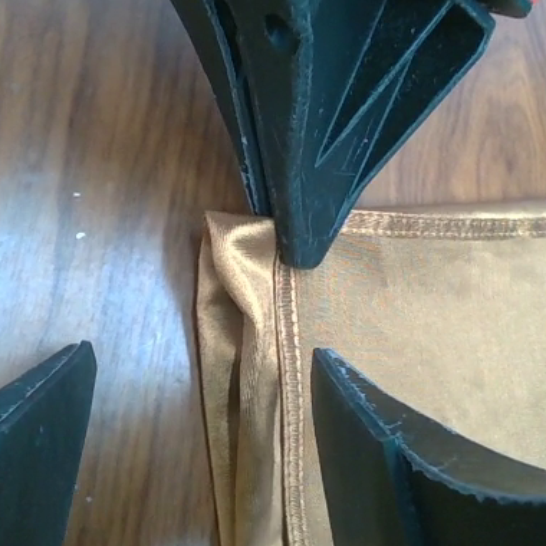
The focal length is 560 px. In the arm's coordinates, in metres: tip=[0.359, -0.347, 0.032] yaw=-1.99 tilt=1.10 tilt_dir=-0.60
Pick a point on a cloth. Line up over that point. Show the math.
Cloth: at (525, 322)
Spot straight below the gripper: (183, 364)
Offset right in the picture ≈ 0.141 m
Offset up in the picture ≈ 0.019 m
Picture right, in the arm's axes = (cos(yaw), sin(yaw)) = (cos(-1.99), sin(-1.99)) = (-0.407, -0.913)
Picture up, in the arm's axes = (-sin(yaw), cos(yaw)) = (0.913, -0.407)
Move = offset right * picture right + offset up * picture up = 0.141 * (-0.407, -0.913) + 0.019 * (0.913, -0.407) = (-0.040, -0.136) m
Goal = tip + move = (0.359, -0.347) + (-0.040, -0.136) = (0.319, -0.483) m
Distance to move = sqrt((-0.040)^2 + (-0.136)^2) = 0.142 m
Lined up already (within 0.02 m)? 0.142 >= 0.02, so no
